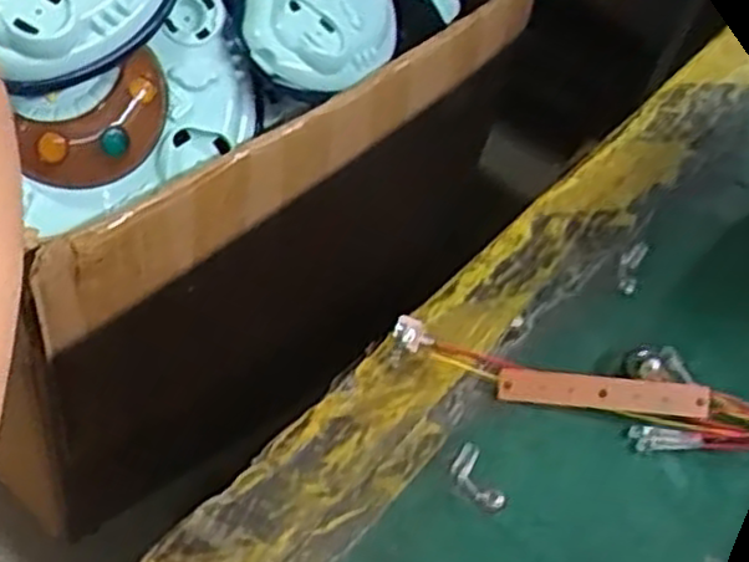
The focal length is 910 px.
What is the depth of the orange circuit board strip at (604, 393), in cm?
35.8
